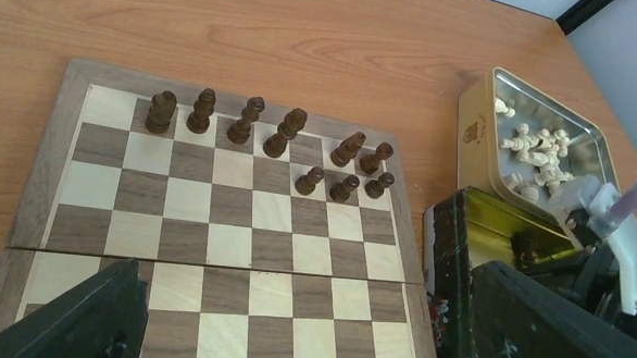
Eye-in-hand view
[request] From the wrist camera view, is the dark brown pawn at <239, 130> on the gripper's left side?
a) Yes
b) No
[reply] a)
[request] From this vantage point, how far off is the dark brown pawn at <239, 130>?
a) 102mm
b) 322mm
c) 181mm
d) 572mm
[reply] b)
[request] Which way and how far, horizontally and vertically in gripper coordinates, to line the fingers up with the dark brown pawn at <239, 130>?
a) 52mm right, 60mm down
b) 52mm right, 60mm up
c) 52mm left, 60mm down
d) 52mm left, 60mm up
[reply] c)
